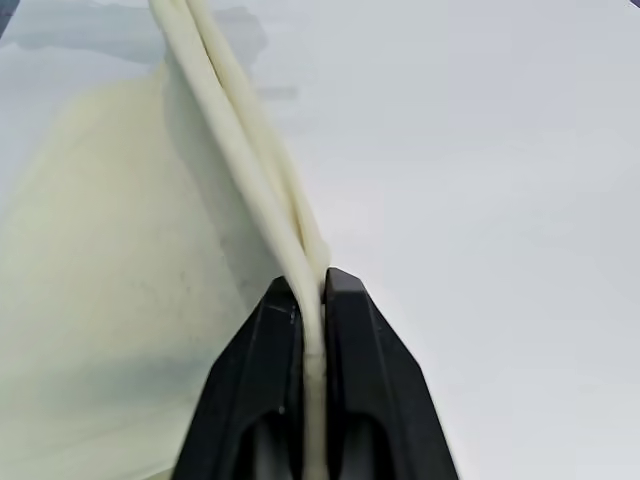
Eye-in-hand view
In this image, the depth of pixel (8, 189) is roughly sixteen centimetres.
Ranking pixel (226, 260) and pixel (314, 439) by depth, the farther comes out as pixel (226, 260).
The distance from the camera to pixel (278, 329) is six centimetres.
Pixel (245, 347) has a depth from the camera of six centimetres.
